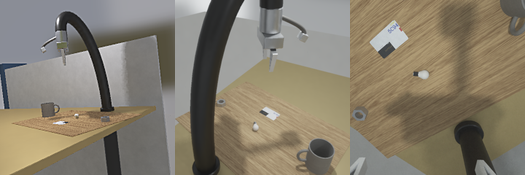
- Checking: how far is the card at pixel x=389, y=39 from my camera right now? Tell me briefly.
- The depth of the card at pixel x=389, y=39 is 365 mm.
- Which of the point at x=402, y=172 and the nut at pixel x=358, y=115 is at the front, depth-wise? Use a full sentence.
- Measured from the camera, the closer of the point at x=402, y=172 and the nut at pixel x=358, y=115 is the nut at pixel x=358, y=115.
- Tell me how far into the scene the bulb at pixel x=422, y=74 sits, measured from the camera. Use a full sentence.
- The bulb at pixel x=422, y=74 is at a depth of 384 mm.
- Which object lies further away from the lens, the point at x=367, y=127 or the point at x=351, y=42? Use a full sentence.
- Of the point at x=367, y=127 and the point at x=351, y=42, the more distant from the viewpoint is the point at x=367, y=127.
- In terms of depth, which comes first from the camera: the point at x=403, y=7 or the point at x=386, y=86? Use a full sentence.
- In this photo, of the point at x=403, y=7 and the point at x=386, y=86, the one closer to the camera is the point at x=403, y=7.
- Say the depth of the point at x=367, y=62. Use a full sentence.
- The point at x=367, y=62 appears at a camera distance of 387 mm.
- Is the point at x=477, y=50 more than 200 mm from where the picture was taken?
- Yep.
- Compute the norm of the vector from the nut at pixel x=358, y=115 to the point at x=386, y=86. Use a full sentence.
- The vector from the nut at pixel x=358, y=115 to the point at x=386, y=86 has a length of 138 mm.
